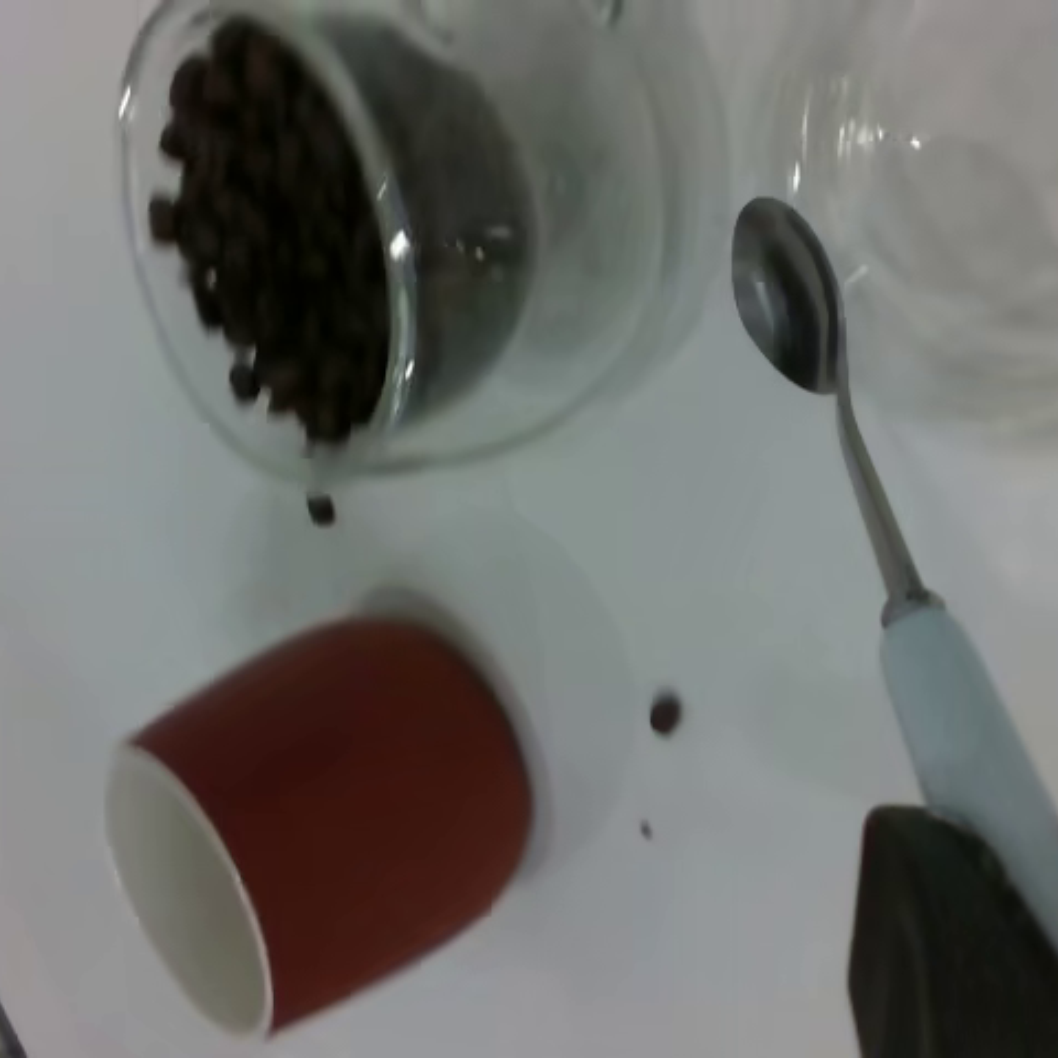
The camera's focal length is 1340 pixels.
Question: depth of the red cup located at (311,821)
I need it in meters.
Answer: I'd estimate 0.31 m.

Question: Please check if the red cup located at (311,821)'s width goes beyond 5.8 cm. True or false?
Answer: true

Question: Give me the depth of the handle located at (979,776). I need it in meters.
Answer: Somewhere near 0.13 m.

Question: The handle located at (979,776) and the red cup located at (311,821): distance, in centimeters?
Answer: Somewhere around 21 cm.

